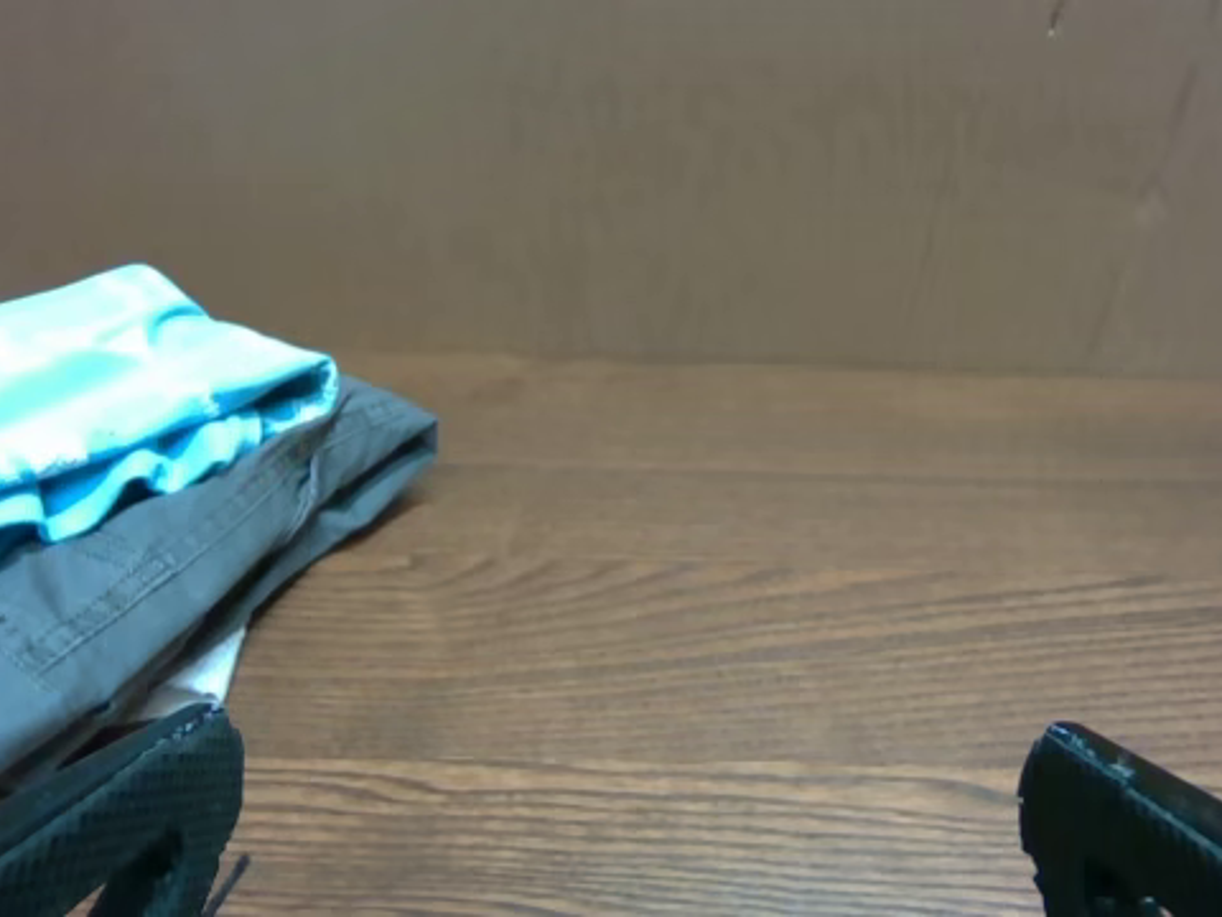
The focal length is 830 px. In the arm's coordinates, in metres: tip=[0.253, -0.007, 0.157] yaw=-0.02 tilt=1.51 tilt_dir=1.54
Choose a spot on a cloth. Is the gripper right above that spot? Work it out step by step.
Cloth: at (11, 666)
Spot straight below the gripper: below the image
Error right in the image ≈ -0.182 m
Error up in the image ≈ 0.117 m
Image right, in the arm's axes = (cos(yaw), sin(yaw)) = (cos(-0.02), sin(-0.02)) = (1.000, -0.020)
Image up, in the arm's axes = (-sin(yaw), cos(yaw)) = (0.020, 1.000)
Move = error right × image right + error up × image up = -0.182 × (1.000, -0.020) + 0.117 × (0.020, 1.000) = (-0.180, 0.121) m
New position = tip + move = (0.253, -0.007) + (-0.180, 0.121) = (0.073, 0.114) m
Distance to move = √((-0.180)² + 0.121²) = 0.217 m
Lined up (within 0.02 m)? 0.217 ≥ 0.02, so no
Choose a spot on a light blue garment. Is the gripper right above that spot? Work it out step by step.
Light blue garment: at (34, 403)
Spot straight below the gripper: below the image
Error right in the image ≈ -0.229 m
Error up in the image ≈ 0.220 m
Image right, in the arm's axes = (cos(yaw), sin(yaw)) = (cos(-0.02), sin(-0.02)) = (1.000, -0.020)
Image up, in the arm's axes = (-sin(yaw), cos(yaw)) = (0.020, 1.000)
Move = error right × image right + error up × image up = -0.229 × (1.000, -0.020) + 0.220 × (0.020, 1.000) = (-0.225, 0.225) m
New position = tip + move = (0.253, -0.007) + (-0.225, 0.225) = (0.028, 0.218) m
Distance to move = √((-0.225)² + 0.225²) = 0.318 m
Lined up (within 0.02 m)? 0.318 ≥ 0.02, so no
